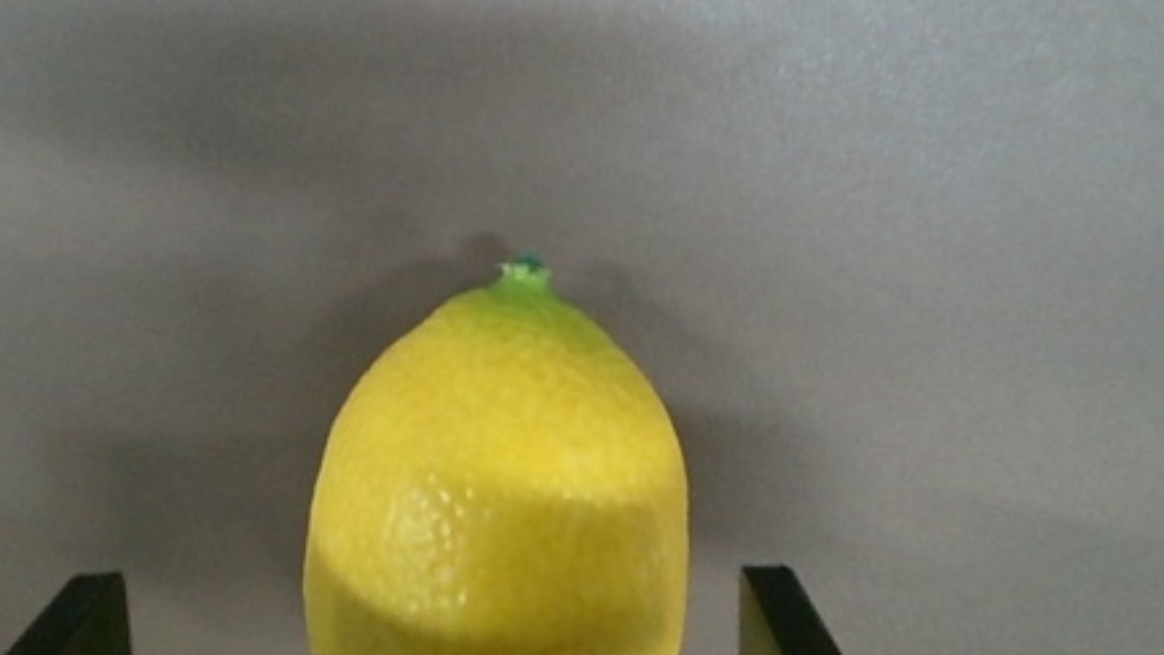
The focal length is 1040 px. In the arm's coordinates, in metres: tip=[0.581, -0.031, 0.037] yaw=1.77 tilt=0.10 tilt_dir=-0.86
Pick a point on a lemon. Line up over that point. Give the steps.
Lemon: pixel (502, 540)
Where the gripper would land: (437, 583)
Offset right in the picture ≈ 0.013 m
Offset up in the picture ≈ 0.021 m
Picture right, in the arm's axes = (cos(yaw), sin(yaw)) = (cos(1.77), sin(1.77)) = (-0.198, 0.980)
Picture up, in the arm's axes = (-sin(yaw), cos(yaw)) = (-0.980, -0.198)
Move = offset right × picture right + offset up × picture up = 0.013 × (-0.198, 0.980) + 0.021 × (-0.980, -0.198) = (-0.023, 0.009) m
Target = tip + move = (0.581, -0.031) + (-0.023, 0.009) = (0.558, -0.022) m
Length of the move = √((-0.023)² + 0.009²) = 0.025 m
Lined up before the move (within 0.02 m)? 0.025 ≥ 0.02, so no
